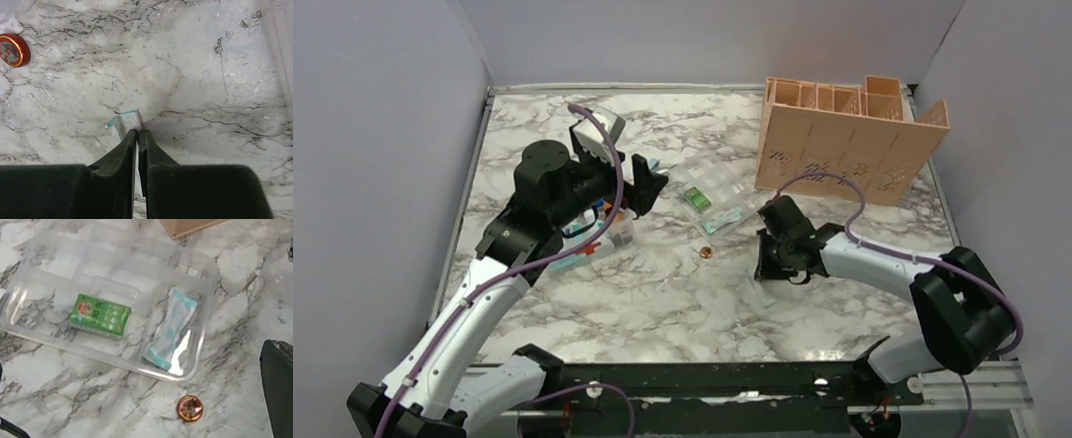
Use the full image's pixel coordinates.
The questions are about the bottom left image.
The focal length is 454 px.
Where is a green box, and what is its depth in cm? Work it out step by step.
Position in the image: (98, 315)
Opposite edges: (73, 309), (126, 323)
Apparent size = √((126 - 73)² + (323 - 309)²) = 55 px
Physical size ≈ 5.6 cm
Distance = focal length × physical size / apparent size = 454 × 5.6 / 55 = 46.2 cm
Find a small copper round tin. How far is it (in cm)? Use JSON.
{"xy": [191, 409], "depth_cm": 44.9}
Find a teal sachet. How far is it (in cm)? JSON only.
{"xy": [174, 330], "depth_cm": 48.3}
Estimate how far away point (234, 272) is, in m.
0.538
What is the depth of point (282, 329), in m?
0.512
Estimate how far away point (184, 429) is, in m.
0.441
